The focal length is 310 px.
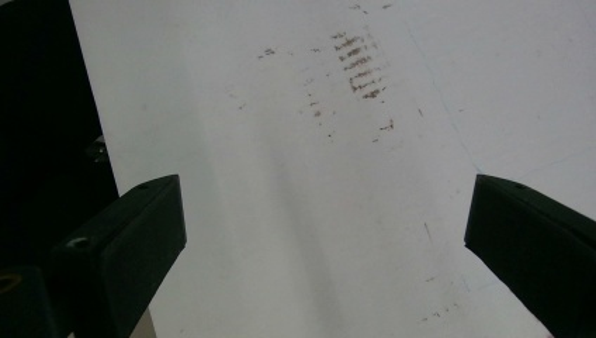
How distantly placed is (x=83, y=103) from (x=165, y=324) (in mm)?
352

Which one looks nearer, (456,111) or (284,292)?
(284,292)

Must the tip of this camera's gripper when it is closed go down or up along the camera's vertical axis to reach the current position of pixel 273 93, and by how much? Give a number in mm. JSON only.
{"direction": "up", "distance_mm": 74}

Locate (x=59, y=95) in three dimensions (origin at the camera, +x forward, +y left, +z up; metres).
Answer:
(0.413, 0.324, 0.100)

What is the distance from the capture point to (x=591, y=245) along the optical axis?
0.199 feet

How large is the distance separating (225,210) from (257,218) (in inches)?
1.11

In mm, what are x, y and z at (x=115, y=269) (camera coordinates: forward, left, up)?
(62, 37, -21)

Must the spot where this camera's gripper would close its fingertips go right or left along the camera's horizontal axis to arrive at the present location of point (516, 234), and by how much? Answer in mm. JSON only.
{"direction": "right", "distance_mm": 47}

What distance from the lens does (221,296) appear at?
24.6cm

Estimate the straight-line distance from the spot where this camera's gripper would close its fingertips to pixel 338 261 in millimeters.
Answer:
160

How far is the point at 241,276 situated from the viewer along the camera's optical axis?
0.249m

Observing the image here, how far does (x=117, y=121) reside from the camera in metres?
0.268

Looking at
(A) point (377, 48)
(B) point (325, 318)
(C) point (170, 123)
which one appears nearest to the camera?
(B) point (325, 318)

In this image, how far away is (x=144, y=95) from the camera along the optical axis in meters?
0.273

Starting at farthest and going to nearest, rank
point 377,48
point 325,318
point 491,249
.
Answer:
point 377,48
point 325,318
point 491,249

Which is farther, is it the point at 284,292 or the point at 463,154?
the point at 463,154

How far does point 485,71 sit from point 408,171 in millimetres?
127

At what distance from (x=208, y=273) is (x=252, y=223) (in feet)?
0.175

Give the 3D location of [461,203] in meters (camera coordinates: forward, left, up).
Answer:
(0.267, -0.144, -0.031)

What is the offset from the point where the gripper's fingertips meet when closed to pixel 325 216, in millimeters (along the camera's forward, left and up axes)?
(148, -15, -34)

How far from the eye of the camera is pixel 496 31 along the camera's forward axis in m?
0.298

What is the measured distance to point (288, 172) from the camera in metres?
0.265

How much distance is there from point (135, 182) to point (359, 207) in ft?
0.629

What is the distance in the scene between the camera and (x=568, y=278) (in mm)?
64

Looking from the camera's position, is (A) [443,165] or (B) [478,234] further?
(A) [443,165]

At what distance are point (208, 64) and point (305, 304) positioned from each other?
22.7 centimetres

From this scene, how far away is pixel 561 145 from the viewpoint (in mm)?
280
